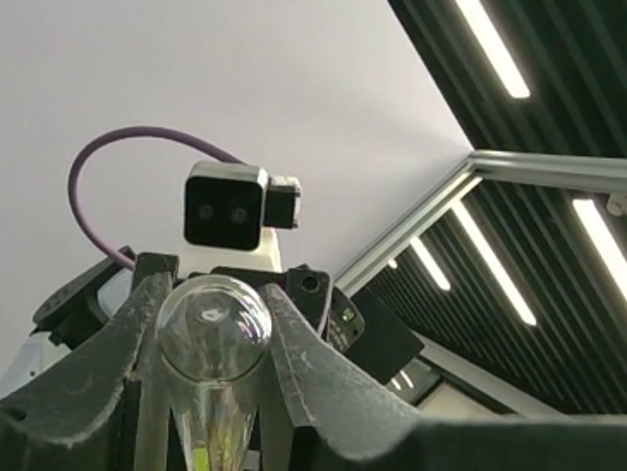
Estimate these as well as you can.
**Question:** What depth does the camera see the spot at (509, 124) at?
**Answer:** That's 313.5 cm.

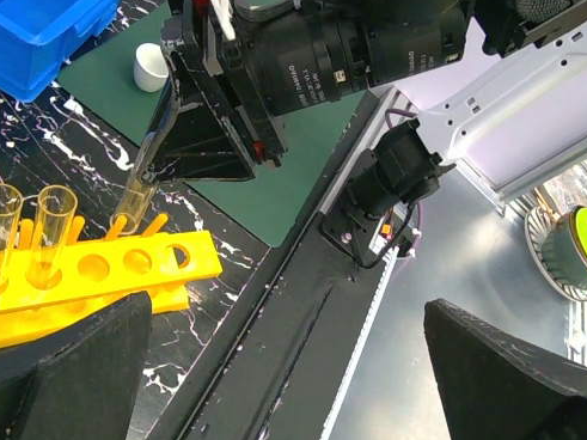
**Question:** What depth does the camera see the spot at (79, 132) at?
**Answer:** That's 47.6 cm.

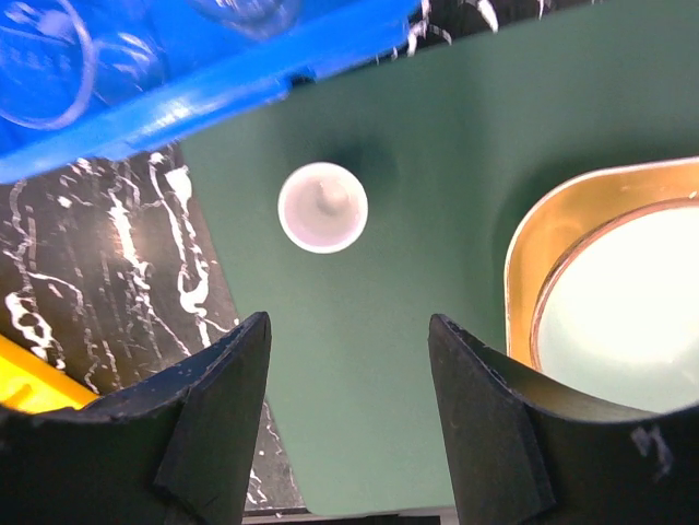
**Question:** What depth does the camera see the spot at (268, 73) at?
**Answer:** That's 15.9 cm.

